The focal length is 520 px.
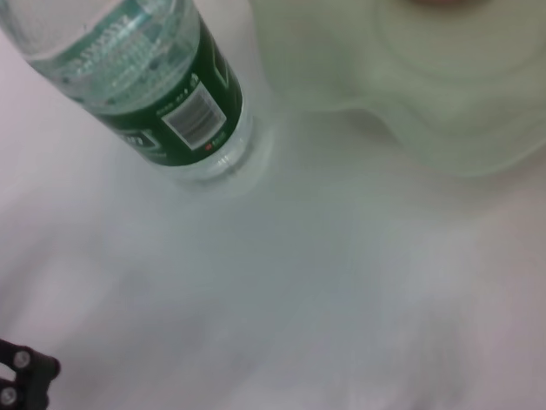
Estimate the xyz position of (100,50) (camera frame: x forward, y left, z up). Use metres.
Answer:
(0.168, 0.054, 0.049)

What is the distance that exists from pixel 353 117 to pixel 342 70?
25 millimetres

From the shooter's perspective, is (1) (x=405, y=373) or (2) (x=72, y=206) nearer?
(1) (x=405, y=373)

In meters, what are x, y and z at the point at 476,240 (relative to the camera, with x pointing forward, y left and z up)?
(0.230, -0.088, -0.016)

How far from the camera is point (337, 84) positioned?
9.26 inches

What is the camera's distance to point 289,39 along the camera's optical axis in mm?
230

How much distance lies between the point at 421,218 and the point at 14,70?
251 mm

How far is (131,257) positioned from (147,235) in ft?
0.043

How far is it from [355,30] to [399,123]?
0.054m

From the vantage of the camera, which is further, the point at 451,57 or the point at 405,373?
the point at 451,57

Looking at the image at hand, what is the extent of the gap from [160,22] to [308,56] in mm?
77

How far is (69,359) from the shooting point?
0.849 ft

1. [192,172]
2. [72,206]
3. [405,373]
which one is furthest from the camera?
[72,206]

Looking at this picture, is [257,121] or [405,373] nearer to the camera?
[405,373]

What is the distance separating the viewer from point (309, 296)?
0.240 meters

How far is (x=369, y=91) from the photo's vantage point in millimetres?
258

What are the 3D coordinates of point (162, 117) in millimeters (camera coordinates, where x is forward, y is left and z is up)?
(201, 42, 33)

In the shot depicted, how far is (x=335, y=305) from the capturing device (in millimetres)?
236

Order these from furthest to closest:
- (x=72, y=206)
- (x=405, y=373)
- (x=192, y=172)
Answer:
(x=72, y=206) → (x=192, y=172) → (x=405, y=373)

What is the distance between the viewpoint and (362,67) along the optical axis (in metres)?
0.261

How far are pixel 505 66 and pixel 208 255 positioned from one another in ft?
0.546

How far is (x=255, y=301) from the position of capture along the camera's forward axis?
24.5 centimetres

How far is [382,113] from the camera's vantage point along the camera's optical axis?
0.254 metres
